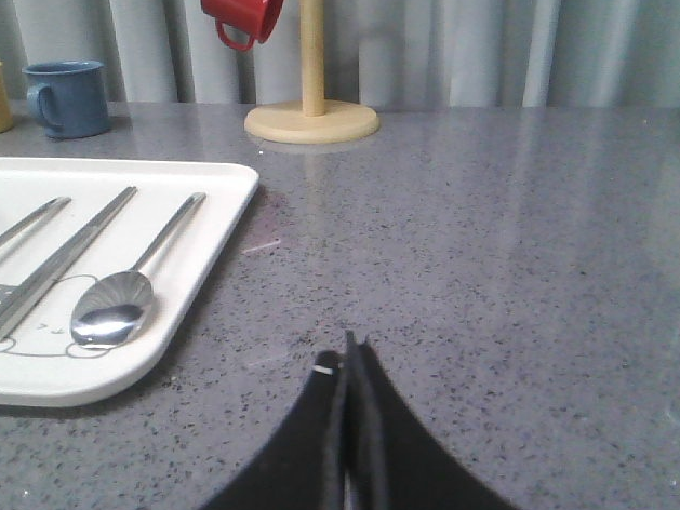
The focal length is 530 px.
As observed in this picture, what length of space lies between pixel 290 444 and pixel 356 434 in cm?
1.4

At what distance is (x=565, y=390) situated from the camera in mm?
223

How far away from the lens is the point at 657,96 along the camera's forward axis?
25.59 inches

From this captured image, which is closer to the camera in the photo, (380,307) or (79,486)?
(79,486)

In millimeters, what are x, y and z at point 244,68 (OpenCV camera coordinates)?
(-123, -241, 686)

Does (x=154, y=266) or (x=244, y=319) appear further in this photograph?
(x=154, y=266)

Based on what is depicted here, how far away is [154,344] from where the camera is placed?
0.228m

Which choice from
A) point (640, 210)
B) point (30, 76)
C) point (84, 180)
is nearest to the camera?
point (640, 210)

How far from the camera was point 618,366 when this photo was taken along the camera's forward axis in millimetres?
237

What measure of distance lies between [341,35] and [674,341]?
52.6 centimetres

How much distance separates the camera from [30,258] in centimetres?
32.1

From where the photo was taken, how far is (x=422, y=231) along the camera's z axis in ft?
1.161

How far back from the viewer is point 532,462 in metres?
0.191

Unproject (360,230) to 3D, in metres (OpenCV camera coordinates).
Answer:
(0.014, -0.016, 0.356)

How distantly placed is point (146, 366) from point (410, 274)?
0.493 feet

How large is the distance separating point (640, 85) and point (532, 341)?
1.774ft

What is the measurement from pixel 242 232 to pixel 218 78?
397mm

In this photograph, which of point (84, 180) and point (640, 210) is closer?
point (640, 210)

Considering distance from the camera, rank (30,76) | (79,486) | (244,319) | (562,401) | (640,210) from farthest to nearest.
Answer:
(30,76), (640,210), (244,319), (562,401), (79,486)

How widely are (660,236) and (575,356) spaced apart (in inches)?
6.12

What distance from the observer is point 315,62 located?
1.819 ft

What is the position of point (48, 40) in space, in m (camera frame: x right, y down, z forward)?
(-0.366, -0.269, 0.666)

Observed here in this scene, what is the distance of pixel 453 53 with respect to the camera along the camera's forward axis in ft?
2.088
